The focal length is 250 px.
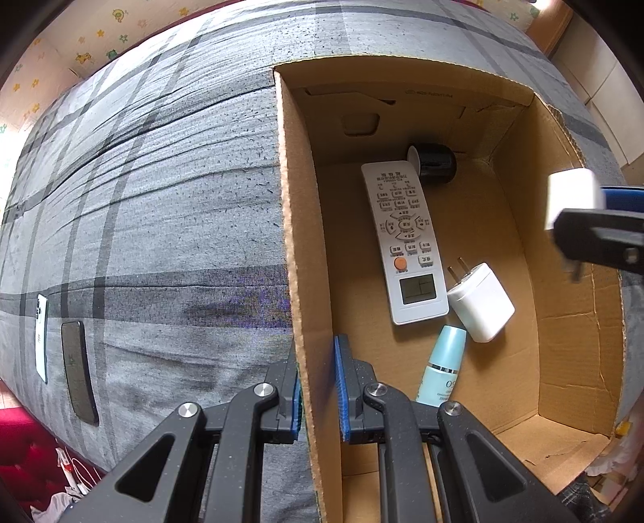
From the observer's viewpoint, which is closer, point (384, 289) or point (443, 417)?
point (443, 417)

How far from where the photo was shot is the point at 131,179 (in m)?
0.256

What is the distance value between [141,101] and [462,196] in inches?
22.22

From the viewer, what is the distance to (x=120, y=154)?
0.897ft

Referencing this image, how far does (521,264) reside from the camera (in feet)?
0.593

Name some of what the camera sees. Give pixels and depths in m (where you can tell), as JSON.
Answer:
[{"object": "dark phone", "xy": [79, 371]}, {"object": "grey plaid bed cover", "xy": [160, 200], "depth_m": 0.241}]

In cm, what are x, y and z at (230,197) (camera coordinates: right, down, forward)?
(-8.6, -8.0, 22.8)

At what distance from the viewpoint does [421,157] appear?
0.177m

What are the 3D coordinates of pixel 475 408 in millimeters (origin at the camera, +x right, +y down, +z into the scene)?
(139, 116, 163)

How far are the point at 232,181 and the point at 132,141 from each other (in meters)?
0.256

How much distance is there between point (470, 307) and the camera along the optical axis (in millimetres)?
157

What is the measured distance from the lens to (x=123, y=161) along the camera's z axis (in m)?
0.268

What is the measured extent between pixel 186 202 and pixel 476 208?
0.298 meters

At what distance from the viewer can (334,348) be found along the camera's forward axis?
12.1 centimetres

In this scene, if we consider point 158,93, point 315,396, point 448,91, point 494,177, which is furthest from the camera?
point 158,93

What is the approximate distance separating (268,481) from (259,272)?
0.192 m

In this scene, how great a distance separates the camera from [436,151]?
7.01 inches

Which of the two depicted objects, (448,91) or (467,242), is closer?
(448,91)
